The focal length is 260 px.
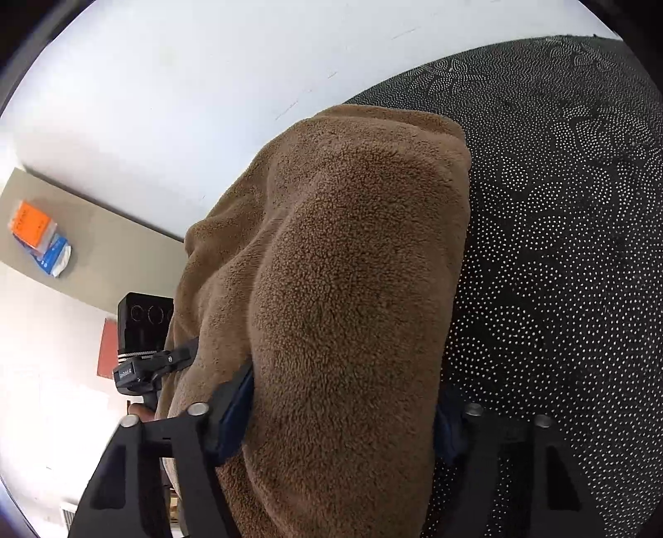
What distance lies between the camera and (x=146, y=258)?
761mm

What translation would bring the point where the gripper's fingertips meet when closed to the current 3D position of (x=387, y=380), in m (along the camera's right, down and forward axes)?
(0.013, -0.009, -0.062)

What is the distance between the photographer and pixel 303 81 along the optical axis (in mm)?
278

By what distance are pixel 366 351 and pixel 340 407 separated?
1.8 centimetres

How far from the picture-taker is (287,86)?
28.8 cm

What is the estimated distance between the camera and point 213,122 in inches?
14.29

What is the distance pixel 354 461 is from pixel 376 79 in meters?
0.382

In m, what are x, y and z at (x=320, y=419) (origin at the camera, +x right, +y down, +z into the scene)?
(-0.004, 0.039, 0.065)

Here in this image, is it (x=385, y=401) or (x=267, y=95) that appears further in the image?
(x=267, y=95)

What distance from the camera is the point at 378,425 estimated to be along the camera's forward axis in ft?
0.209

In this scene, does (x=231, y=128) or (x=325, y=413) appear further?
(x=231, y=128)

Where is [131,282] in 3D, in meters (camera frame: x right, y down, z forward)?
(-0.746, -0.001, 0.722)

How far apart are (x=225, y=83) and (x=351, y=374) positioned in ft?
1.427

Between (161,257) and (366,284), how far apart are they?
993 mm

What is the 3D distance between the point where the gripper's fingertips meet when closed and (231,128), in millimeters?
446

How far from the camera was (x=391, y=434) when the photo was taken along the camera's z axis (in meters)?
0.063

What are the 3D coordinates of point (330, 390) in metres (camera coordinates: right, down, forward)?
(-0.001, 0.030, 0.067)

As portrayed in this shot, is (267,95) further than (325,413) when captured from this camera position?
Yes

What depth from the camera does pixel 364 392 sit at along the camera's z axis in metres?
0.066

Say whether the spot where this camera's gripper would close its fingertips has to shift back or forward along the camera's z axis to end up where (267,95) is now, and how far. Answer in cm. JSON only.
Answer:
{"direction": "forward", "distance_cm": 17.8}

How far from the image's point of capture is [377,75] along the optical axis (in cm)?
25.2

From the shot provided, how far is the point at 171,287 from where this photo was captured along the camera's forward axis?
0.832 metres

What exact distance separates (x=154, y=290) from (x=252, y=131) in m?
0.724
